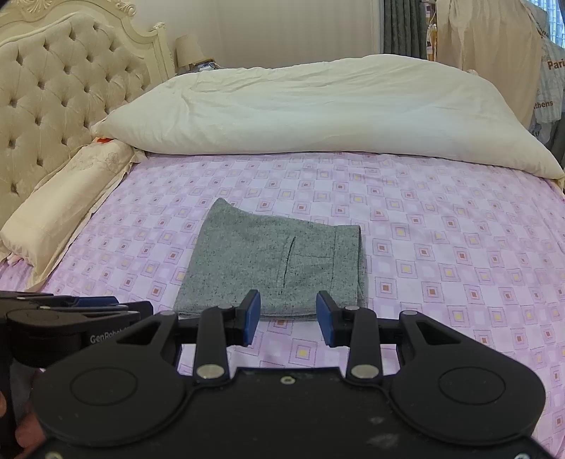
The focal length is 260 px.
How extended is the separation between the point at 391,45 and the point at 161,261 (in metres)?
2.316

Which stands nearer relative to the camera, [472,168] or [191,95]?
[472,168]

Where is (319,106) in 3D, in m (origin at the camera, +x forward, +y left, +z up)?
(0.747, -0.103, 0.392)

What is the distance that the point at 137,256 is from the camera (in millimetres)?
491

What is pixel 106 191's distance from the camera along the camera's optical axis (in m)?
0.704

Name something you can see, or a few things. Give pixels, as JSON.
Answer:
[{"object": "tufted cream headboard", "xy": [46, 117]}]

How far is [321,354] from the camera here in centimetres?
30.2

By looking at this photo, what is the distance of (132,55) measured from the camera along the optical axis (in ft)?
3.418

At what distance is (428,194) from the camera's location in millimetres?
525

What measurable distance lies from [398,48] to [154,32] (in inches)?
75.17

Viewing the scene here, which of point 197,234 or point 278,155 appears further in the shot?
point 278,155

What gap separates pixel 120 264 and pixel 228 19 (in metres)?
2.435

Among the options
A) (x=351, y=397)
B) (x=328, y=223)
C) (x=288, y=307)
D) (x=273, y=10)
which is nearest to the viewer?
(x=351, y=397)

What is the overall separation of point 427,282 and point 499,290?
151 mm

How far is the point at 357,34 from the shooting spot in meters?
1.624

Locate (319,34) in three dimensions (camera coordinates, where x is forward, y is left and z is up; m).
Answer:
(1.719, -0.280, 1.669)

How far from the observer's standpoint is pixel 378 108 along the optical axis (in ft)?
2.244

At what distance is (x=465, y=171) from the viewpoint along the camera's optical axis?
578 mm
